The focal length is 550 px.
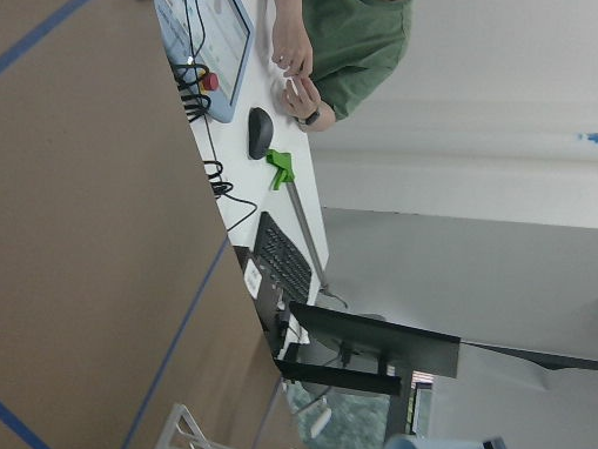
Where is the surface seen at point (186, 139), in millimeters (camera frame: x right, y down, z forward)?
(-143, -108, 692)

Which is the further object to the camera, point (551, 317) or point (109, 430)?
point (551, 317)

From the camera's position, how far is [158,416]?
67.1cm

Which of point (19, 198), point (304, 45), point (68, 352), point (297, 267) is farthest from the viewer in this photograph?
point (297, 267)

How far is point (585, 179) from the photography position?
2362mm

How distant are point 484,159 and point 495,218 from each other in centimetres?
35.8

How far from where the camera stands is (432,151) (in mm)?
2576

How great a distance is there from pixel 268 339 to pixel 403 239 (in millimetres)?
1406

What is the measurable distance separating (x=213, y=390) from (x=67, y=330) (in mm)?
360

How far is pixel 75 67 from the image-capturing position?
492mm

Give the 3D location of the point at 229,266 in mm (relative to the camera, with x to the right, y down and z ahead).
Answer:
(-108, 65, 847)

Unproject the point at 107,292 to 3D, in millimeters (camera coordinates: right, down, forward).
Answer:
(-199, 70, 559)

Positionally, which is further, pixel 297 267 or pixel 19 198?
pixel 297 267

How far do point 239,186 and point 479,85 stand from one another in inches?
74.86

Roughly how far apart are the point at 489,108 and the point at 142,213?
7.953ft

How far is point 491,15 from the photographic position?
2.394 meters

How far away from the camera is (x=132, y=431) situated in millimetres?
620

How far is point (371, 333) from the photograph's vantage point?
1.029 metres

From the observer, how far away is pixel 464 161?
2.555 meters

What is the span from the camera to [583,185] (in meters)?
2.343

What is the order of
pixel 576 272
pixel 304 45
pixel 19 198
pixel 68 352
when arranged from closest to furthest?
pixel 19 198 → pixel 68 352 → pixel 304 45 → pixel 576 272

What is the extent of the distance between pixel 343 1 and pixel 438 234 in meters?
1.309

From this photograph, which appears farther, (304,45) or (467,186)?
(467,186)
